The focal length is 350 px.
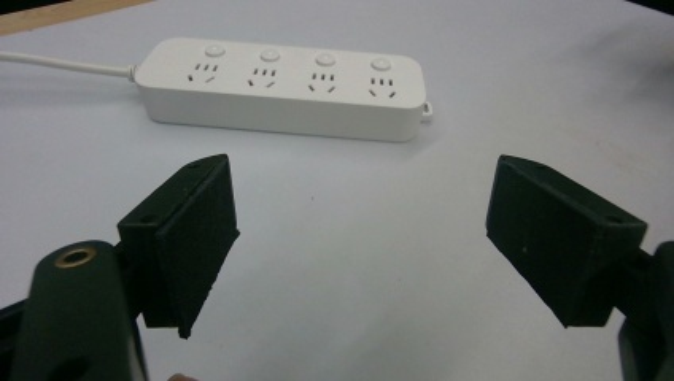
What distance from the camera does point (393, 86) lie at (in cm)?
24.9

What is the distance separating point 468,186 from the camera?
231 millimetres

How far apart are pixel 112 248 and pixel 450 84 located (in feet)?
0.98

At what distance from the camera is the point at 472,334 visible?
6.65 inches

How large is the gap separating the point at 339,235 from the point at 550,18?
40.5cm

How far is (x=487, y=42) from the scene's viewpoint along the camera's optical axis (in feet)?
1.19

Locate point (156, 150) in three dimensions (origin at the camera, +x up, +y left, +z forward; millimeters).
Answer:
(28, 126, 239)

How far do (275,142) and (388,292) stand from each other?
0.13 metres

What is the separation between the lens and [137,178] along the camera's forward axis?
8.76 inches

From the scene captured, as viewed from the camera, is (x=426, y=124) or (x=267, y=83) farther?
(x=426, y=124)

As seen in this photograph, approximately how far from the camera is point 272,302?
17.5 cm

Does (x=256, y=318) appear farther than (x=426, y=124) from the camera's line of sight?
No

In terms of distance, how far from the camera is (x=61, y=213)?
0.665ft

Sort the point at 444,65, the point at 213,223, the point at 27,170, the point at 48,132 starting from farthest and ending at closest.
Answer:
the point at 444,65, the point at 48,132, the point at 27,170, the point at 213,223

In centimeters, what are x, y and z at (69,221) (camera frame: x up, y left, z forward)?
(-1.8, 15.6, 19.9)

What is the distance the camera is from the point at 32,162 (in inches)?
8.92

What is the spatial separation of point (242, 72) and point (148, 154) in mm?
87

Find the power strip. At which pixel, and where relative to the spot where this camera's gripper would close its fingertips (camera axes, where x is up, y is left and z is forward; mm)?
(283, 89), offset (72, 47, 128)
